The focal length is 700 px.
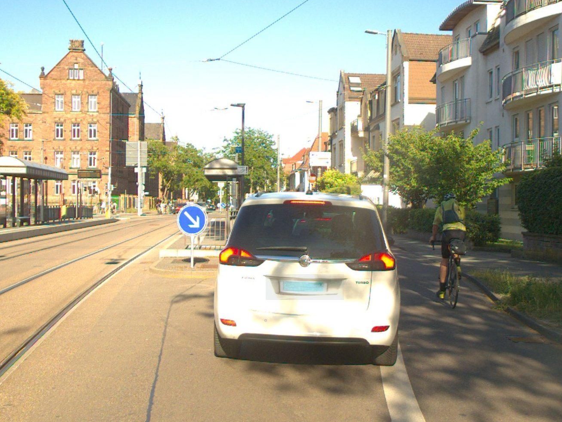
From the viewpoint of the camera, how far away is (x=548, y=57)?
1060 inches

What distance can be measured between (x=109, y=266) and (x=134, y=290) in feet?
16.0

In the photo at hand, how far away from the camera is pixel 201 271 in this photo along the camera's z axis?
48.1 feet

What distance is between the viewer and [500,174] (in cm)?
3163

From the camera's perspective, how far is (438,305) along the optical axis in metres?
11.2

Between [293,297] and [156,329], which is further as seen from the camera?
[156,329]

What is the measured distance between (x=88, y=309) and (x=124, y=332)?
2.04 m

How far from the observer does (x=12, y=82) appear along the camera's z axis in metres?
55.7

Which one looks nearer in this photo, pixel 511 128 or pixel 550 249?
pixel 550 249

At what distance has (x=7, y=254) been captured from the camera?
20219mm

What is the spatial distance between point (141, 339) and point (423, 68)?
148 feet

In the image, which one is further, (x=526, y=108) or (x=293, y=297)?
(x=526, y=108)

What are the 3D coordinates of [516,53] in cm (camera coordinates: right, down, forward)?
(1023, -653, 3027)

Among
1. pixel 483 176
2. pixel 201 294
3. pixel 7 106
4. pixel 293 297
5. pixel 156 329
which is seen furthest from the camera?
pixel 7 106

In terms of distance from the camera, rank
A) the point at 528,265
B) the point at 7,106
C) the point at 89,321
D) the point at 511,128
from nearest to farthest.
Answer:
the point at 89,321, the point at 528,265, the point at 511,128, the point at 7,106

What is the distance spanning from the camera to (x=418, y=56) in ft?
165

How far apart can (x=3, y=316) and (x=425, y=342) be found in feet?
18.4

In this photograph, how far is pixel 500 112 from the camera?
3155cm

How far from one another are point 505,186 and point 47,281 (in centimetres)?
2301

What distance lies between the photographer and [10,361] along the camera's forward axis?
6.81m

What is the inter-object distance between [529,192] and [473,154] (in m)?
10.3

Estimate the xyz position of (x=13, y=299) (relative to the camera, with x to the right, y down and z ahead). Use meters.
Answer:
(-4.21, 1.33, 10.92)

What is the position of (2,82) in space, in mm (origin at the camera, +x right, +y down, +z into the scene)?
(-22229, -9791, 55265)
